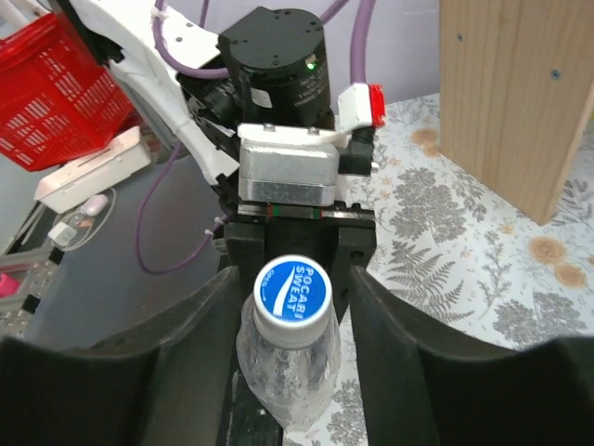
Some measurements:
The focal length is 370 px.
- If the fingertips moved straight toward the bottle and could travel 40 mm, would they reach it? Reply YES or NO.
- YES.
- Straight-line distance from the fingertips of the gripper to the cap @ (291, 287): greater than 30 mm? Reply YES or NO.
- NO.
